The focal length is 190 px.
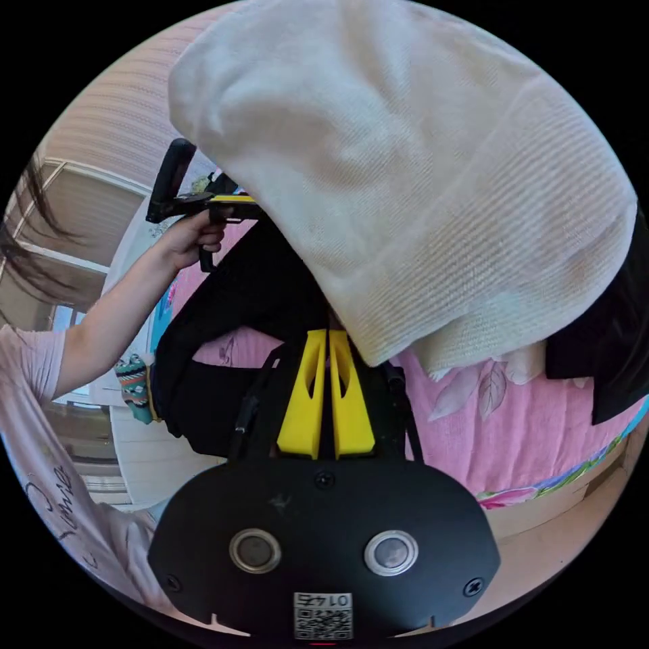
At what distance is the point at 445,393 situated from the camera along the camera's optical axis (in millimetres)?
178

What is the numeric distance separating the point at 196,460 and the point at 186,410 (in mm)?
1549

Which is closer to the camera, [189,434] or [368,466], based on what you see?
[368,466]

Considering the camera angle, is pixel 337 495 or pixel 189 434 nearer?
pixel 337 495

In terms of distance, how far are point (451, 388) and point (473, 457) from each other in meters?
0.094

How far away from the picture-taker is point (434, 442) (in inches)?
6.92

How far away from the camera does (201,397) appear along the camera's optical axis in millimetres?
480

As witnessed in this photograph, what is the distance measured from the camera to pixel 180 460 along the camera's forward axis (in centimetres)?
125.1

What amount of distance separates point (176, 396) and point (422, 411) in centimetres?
85.4

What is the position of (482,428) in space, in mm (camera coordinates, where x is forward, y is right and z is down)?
(152, 173, 108)

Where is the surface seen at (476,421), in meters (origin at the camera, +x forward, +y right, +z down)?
(0.156, 0.166, 0.100)

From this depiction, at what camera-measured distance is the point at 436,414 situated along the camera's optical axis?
18.0 centimetres

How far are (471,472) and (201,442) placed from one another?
721 millimetres

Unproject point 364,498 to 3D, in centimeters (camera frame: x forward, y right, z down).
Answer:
(3.9, 1.0, 4.5)

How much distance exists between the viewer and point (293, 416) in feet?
0.222

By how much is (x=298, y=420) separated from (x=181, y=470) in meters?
2.248

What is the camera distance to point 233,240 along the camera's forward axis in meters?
0.526

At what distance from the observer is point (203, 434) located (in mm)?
483

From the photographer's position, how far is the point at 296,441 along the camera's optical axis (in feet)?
0.195

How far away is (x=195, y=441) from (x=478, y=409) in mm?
803
